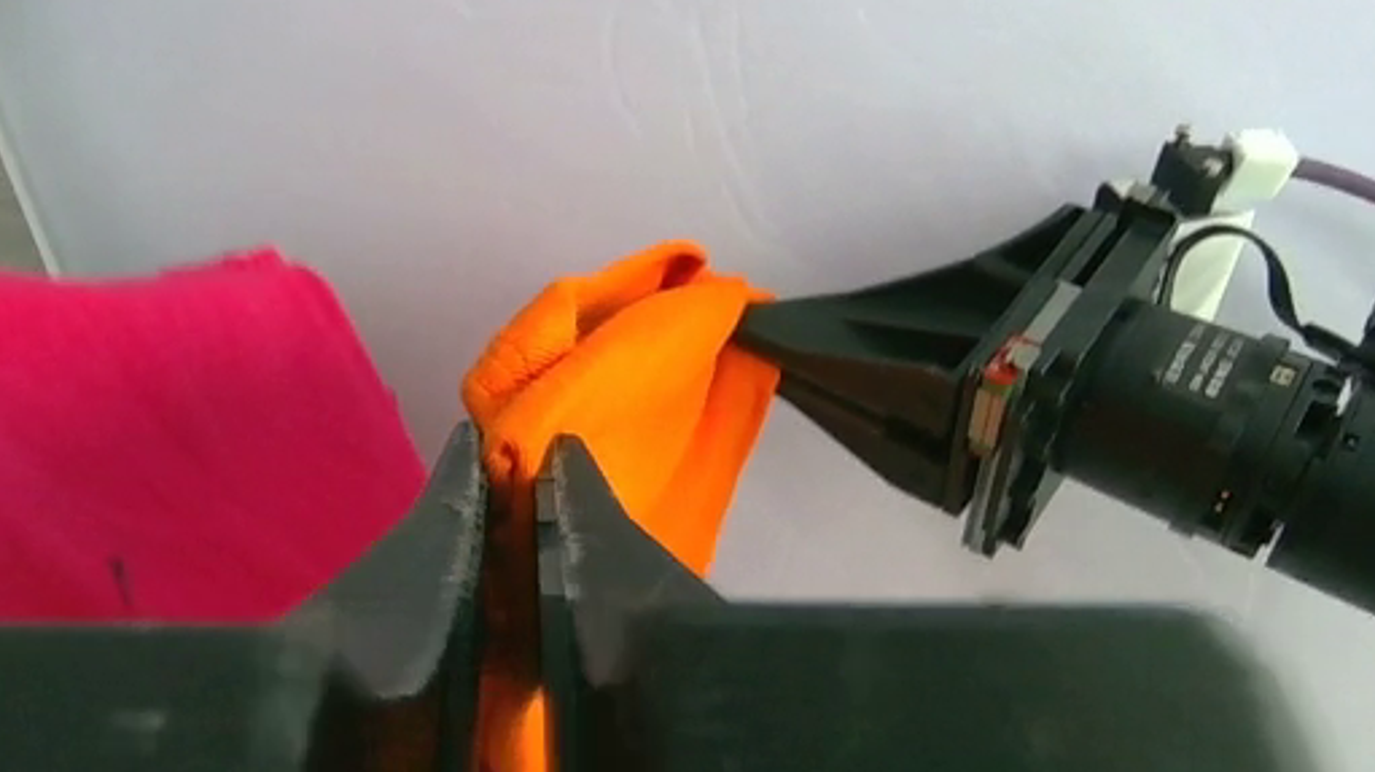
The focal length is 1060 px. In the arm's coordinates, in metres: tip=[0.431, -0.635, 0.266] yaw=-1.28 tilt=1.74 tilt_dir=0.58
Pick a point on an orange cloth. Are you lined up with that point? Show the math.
Orange cloth: at (617, 359)
Spot straight below the gripper: (522, 460)
Error right in the image ≈ 0.006 m
Error up in the image ≈ 0.023 m
Image right, in the arm's axes = (cos(yaw), sin(yaw)) = (cos(-1.28), sin(-1.28)) = (0.287, -0.958)
Image up, in the arm's axes = (-sin(yaw), cos(yaw)) = (0.958, 0.287)
Move = error right * image right + error up * image up = 0.006 * (0.287, -0.958) + 0.023 * (0.958, 0.287) = (0.024, 0.001) m
Goal = tip + move = (0.431, -0.635) + (0.024, 0.001) = (0.455, -0.634) m
Distance to move = sqrt(0.024^2 + 0.001^2) = 0.024 m
Lined up (within 0.02 m)? 0.024 >= 0.02, so no
